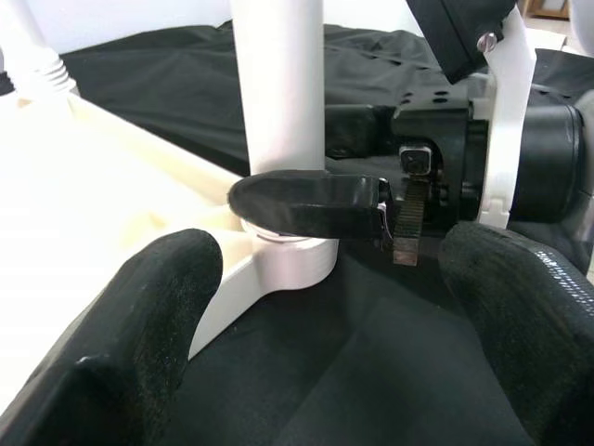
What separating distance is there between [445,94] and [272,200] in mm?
79

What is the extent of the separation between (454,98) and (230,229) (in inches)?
4.86

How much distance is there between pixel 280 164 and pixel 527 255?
0.110m

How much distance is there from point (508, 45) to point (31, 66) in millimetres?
407

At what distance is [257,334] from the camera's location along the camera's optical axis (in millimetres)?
194

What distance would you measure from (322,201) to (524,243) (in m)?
0.070

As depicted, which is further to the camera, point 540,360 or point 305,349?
point 305,349

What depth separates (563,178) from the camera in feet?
0.411

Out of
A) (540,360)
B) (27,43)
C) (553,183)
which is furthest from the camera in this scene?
(27,43)

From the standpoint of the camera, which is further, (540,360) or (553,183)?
(553,183)

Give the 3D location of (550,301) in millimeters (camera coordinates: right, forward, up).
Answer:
(41, 62, -13)

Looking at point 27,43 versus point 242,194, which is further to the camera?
point 27,43

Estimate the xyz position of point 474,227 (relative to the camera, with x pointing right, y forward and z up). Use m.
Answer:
(0.044, 0.095, -0.001)

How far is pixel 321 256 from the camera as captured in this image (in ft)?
0.633

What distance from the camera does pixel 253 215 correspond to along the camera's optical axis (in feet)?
0.507

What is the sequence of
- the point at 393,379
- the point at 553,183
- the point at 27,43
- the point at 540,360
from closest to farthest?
1. the point at 540,360
2. the point at 553,183
3. the point at 393,379
4. the point at 27,43

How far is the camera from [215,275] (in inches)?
3.74

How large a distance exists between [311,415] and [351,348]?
38 millimetres

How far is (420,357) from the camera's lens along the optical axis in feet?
0.594

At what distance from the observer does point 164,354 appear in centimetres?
6.9

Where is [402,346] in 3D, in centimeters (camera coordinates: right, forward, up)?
(5.0, 18.6, -6.2)

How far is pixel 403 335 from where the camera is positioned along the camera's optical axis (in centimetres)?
19.1

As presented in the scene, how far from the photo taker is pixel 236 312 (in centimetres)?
19.4
